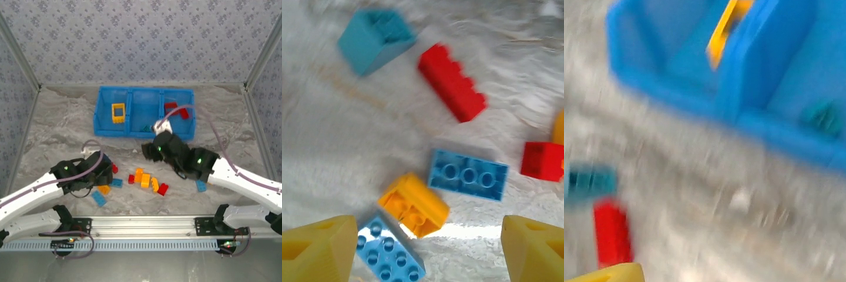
the bin at 816,68 horizontal side vs hand:
Right.
TCP approach distance the bin at 816,68:
351mm.
